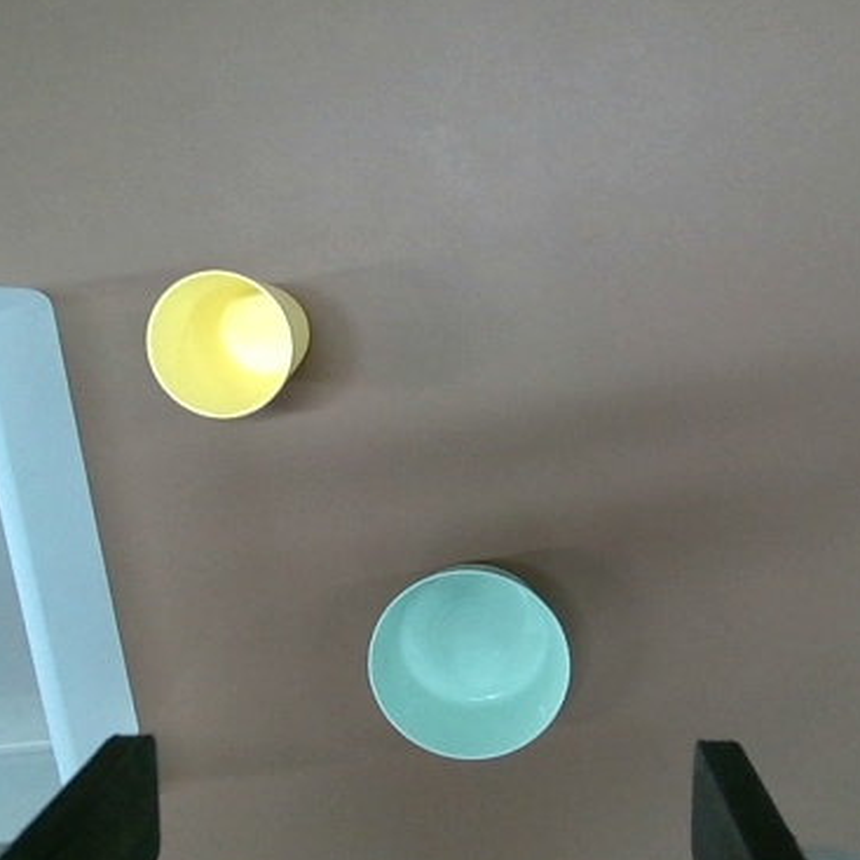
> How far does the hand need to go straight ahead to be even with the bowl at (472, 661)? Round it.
I'd say 41 cm.
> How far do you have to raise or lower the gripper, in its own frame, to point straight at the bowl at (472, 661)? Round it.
You'd move 13 cm down.
